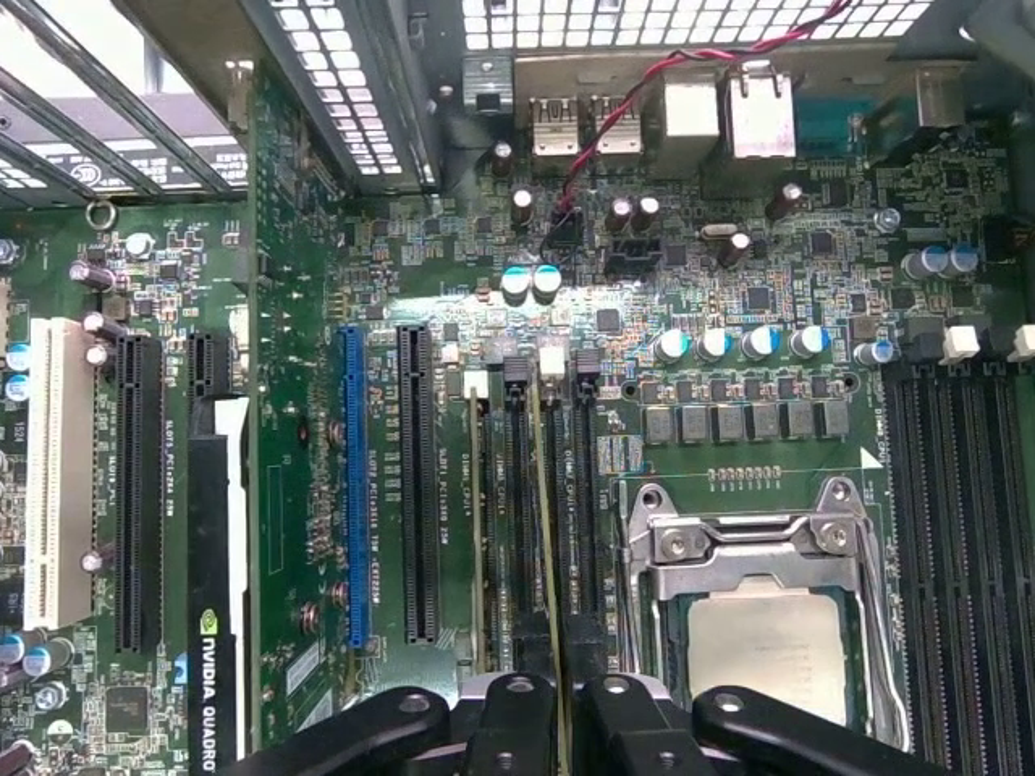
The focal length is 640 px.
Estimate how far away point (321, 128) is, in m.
0.154
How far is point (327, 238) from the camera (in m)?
0.168
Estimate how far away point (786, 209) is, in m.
0.190
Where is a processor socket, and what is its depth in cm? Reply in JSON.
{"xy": [760, 639], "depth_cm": 17.8}
